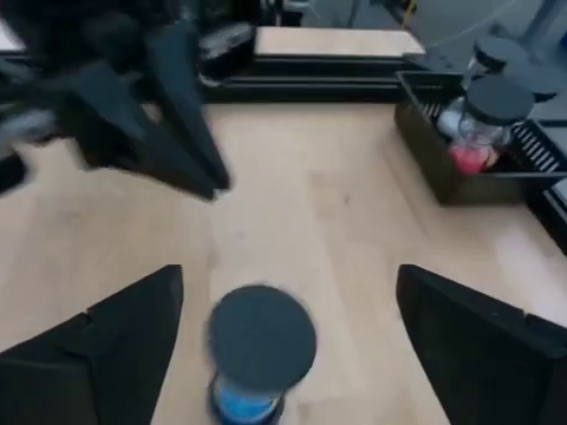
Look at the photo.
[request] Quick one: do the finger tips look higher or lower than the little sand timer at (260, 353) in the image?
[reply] higher
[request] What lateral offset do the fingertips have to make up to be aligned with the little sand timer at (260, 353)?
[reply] left: 0.8 cm
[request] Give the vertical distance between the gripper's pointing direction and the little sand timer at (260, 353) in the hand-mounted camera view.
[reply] down: 3.7 cm
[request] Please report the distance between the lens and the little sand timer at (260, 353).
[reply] 13.3 cm
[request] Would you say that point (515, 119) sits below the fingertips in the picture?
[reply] no
